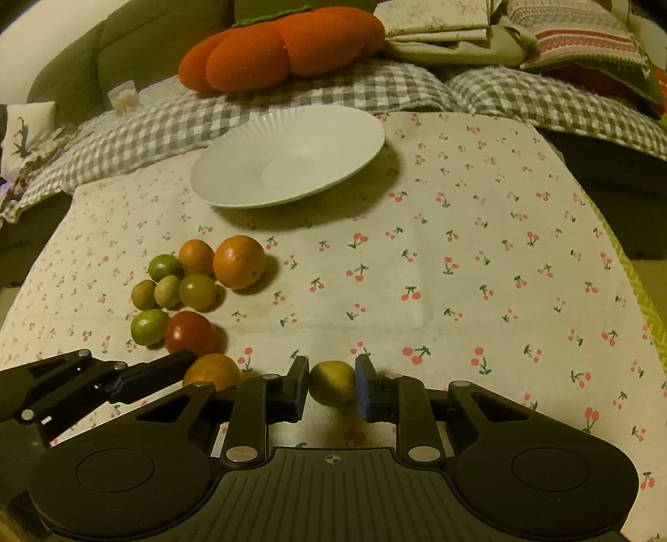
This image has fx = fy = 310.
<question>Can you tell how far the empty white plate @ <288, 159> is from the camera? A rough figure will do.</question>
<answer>about 14 inches</answer>
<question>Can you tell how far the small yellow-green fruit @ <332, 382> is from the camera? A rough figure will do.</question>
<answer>about 5 inches</answer>
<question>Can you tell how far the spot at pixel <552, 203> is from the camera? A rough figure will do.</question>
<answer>about 10 inches</answer>
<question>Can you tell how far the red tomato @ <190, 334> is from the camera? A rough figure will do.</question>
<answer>about 8 inches</answer>
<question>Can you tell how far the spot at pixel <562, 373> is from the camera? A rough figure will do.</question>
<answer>about 6 inches</answer>
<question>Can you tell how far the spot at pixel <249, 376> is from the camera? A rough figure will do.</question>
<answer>about 8 inches</answer>
